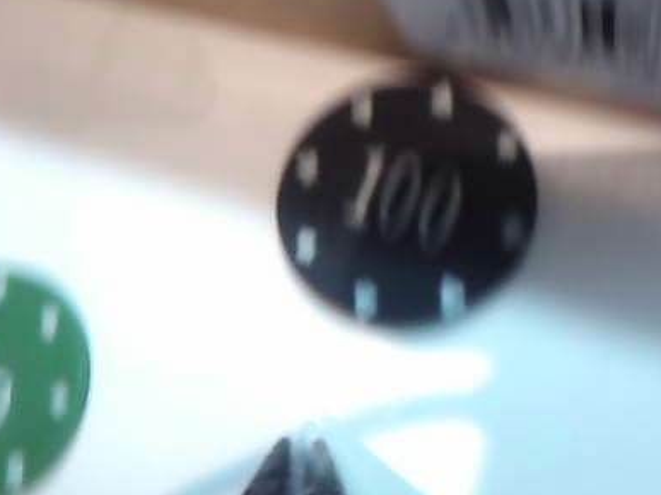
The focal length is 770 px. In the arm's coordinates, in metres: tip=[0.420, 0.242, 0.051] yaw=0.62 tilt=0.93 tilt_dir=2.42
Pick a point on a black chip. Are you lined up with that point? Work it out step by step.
Black chip: pixel (407, 202)
Where the gripper would land if lowered straight down: (336, 439)
Offset right in the picture ≈ 0.010 m
Offset up in the picture ≈ 0.032 m
Picture right, in the arm's axes = (cos(yaw), sin(yaw)) = (cos(0.62), sin(0.62)) = (0.814, 0.581)
Picture up, in the arm's axes = (-sin(yaw), cos(yaw)) = (-0.581, 0.814)
Move = offset right × picture right + offset up × picture up = 0.010 × (0.814, 0.581) + 0.032 × (-0.581, 0.814) = (-0.010, 0.032) m
Target = tip + move = (0.420, 0.242) + (-0.010, 0.032) = (0.410, 0.274) m
Distance to move = √((-0.010)² + 0.032²) = 0.034 m
Lined up (within 0.02 m)? 0.034 ≥ 0.02, so no
